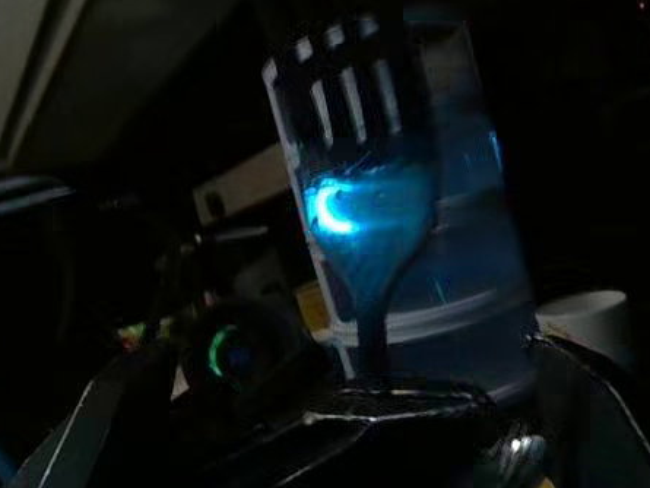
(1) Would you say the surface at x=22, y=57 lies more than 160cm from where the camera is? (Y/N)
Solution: N
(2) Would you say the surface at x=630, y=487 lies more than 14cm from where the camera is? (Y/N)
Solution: N
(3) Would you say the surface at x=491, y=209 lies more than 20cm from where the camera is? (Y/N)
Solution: Y
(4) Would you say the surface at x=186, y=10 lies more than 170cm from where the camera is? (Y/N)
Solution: N
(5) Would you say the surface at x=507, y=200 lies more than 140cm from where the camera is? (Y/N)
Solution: N
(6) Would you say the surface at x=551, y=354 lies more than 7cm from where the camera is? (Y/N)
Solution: Y
